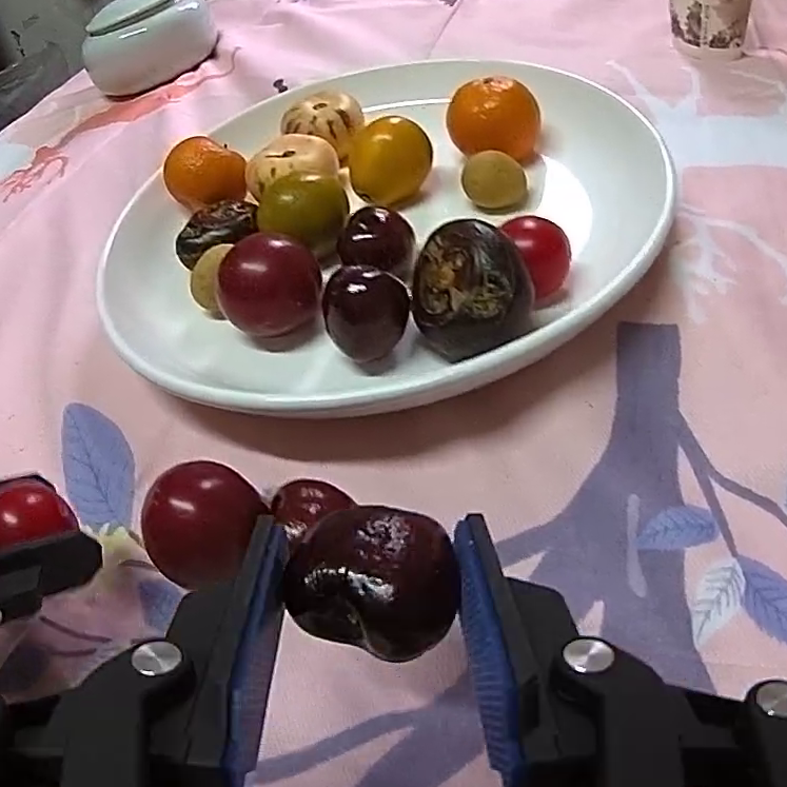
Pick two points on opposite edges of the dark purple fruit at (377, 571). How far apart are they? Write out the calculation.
Actual span ~ 2.6 cm
Edge pixels: (354, 646), (397, 509)
Span in pixels = sqrt((397 - 354)**2 + (646 - 509)**2) = 144 px
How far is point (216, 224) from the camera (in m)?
0.28
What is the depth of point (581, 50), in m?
0.40
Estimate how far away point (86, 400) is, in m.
0.27
